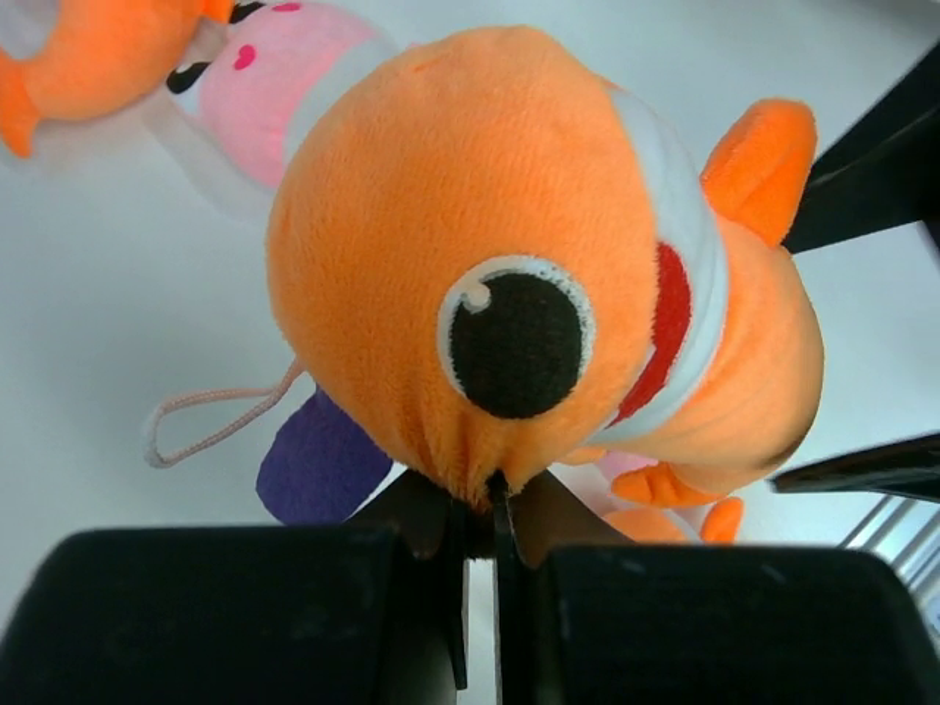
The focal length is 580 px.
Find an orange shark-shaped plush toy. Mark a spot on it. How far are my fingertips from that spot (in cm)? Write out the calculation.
Where the fingertips would meet: at (481, 427), depth ≈ 14.9 cm
Orange shark-shaped plush toy: at (500, 265), depth ≈ 7.8 cm
Forward = object depth − fingertip depth = 7.8 − 14.9 = -7.1 cm
Right of the fingertips ≈ 0.2 cm
Down from the fingertips ≈ -3.1 cm
Total distance = √(forward² + right² + down²) = √((-7.1)² + 0.2² + (-3.1)²) = 7.7 cm
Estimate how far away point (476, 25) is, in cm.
40.1
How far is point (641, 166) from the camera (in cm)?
8.7
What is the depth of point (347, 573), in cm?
3.3
